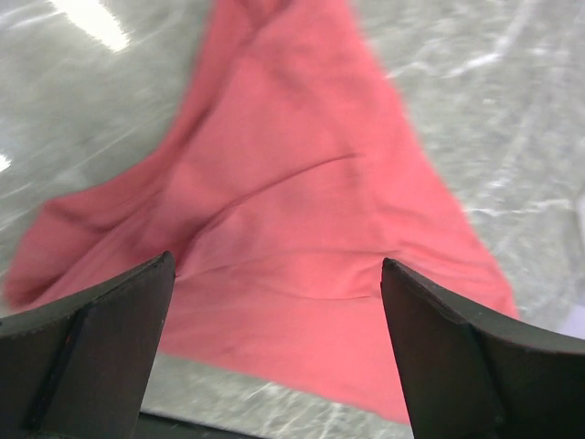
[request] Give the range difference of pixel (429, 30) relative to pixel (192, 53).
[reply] 87 millimetres.
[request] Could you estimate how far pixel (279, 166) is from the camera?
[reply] 264 millimetres.
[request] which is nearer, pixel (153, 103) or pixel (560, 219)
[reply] Pixel (153, 103).
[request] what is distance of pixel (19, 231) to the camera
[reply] 193 millimetres.
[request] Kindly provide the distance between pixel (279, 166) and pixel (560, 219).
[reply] 523 millimetres.
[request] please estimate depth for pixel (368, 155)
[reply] 305 millimetres.
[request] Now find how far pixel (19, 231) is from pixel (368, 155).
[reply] 250 millimetres.
